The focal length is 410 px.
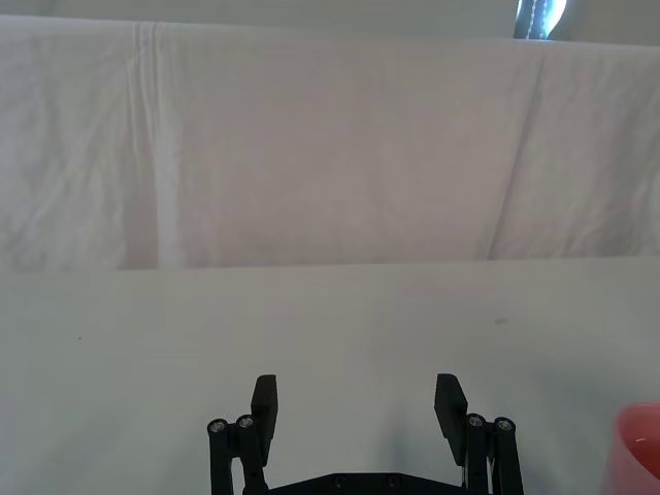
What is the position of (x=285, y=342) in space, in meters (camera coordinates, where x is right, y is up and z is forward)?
(-0.049, -0.097, 0.417)

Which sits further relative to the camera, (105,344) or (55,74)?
(55,74)

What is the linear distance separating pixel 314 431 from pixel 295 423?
1.7 centimetres

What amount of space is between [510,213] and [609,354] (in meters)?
0.28

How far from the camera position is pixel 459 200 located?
615 mm

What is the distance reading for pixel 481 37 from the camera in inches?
21.17

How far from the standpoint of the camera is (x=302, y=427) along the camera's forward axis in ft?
1.06

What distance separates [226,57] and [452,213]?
381mm

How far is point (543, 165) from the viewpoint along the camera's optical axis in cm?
60.8

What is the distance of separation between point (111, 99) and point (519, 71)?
52.3 centimetres

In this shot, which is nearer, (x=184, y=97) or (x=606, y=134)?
(x=184, y=97)

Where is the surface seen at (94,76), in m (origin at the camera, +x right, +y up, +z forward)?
(-0.286, 0.205, 0.484)

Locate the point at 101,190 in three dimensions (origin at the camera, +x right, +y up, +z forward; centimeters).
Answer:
(-31.1, 7.7, 54.5)

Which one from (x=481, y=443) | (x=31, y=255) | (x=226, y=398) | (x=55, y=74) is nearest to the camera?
(x=481, y=443)

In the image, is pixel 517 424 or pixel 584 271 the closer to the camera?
pixel 517 424

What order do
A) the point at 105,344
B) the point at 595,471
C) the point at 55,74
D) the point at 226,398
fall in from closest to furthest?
1. the point at 595,471
2. the point at 226,398
3. the point at 105,344
4. the point at 55,74

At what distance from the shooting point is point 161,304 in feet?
1.56

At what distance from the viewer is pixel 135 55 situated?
47.9 cm

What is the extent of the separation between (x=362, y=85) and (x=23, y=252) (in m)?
0.52

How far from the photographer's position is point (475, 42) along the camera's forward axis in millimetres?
516

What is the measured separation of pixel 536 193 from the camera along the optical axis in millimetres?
626

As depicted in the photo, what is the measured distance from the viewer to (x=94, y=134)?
51.3cm

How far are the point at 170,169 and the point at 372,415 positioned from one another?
15.99 inches
